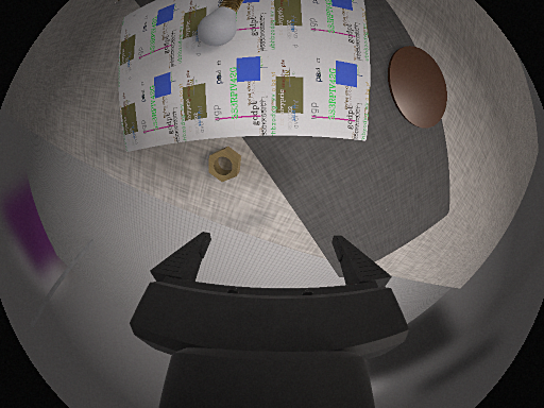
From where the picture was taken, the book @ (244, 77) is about 105 mm away.
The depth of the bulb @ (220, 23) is 66 mm.
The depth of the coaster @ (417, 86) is 105 mm.
